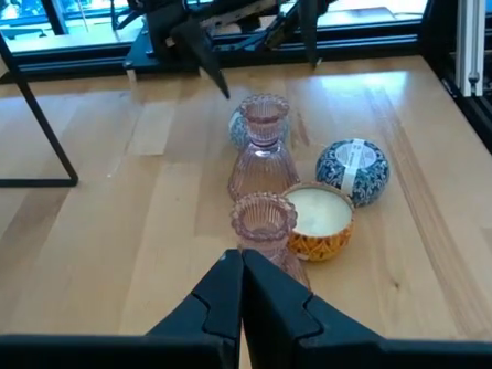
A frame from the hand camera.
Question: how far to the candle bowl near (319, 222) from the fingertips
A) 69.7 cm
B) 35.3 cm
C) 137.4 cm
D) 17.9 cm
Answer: D

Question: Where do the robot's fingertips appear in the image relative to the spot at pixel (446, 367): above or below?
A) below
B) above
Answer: B

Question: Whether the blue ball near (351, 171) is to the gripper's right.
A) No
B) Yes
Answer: B

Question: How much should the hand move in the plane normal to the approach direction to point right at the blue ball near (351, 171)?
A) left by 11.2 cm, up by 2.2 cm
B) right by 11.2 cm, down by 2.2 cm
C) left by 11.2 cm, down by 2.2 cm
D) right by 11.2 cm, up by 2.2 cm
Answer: B

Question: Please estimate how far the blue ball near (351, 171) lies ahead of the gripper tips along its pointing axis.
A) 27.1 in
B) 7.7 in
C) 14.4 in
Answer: B

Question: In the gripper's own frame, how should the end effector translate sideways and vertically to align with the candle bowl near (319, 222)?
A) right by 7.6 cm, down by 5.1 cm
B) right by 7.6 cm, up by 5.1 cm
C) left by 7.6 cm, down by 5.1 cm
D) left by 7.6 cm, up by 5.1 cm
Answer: A

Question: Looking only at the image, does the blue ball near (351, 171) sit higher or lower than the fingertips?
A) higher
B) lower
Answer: A

